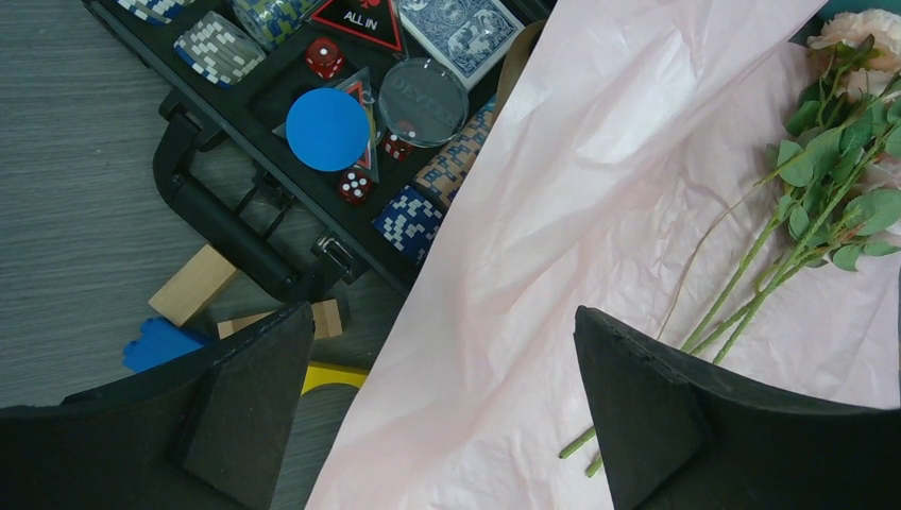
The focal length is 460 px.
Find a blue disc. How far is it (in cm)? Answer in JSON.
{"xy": [326, 124], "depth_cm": 27.8}
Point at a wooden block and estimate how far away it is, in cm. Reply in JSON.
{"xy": [201, 278], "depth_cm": 28.8}
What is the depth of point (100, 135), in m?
0.302
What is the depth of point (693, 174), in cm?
40.4
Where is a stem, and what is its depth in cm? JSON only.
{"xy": [580, 440], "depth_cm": 36.4}
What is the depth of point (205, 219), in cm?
29.4
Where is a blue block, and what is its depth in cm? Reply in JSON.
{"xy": [167, 342], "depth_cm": 27.6}
